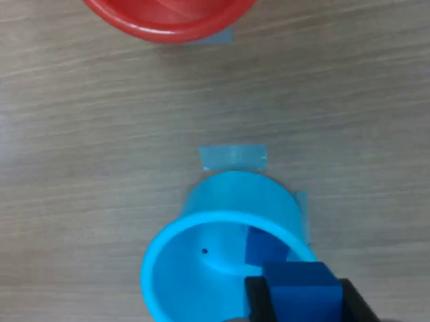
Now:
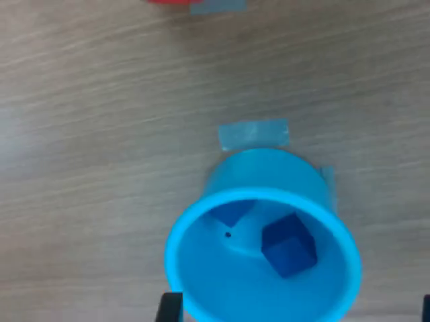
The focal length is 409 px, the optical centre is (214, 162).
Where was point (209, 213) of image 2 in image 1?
[187, 231]
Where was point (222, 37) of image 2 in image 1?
[209, 66]
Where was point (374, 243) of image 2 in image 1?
[341, 267]
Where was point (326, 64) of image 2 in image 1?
[303, 97]
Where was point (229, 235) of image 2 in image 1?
[206, 252]
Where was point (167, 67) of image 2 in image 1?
[156, 89]
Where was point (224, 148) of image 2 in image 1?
[205, 168]
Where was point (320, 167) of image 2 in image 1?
[294, 192]
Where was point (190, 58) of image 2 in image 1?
[178, 83]
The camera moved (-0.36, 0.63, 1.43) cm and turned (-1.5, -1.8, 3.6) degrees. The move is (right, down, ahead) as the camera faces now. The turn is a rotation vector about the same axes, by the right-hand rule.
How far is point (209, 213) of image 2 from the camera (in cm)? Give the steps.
Match in image 1: (187, 231)
Lens distortion: small
Without the rotation = (187, 231) rotated by (1.5, 1.8, -3.6) degrees = (204, 221)
Parallax in y = 221 - 213 = 8 px, too small to triangulate
Depth: about 26.8 cm
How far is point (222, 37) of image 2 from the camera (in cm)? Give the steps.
Match in image 1: (209, 66)
Lens distortion: small
Without the rotation = (209, 66) rotated by (1.5, 1.8, -3.6) degrees = (215, 55)
Parallax in y = 55 - 37 = 18 px
Pixels from centre = 55 - 162 = -107 px
Depth = (focal length * move down - pixels from centre * move ahead) / parallax = (409 * 0.63 - (-107) * 1.43) / 18 = (257.67 - (-153.01)) / 18 = 410.68 / 18 = 22.8 cm
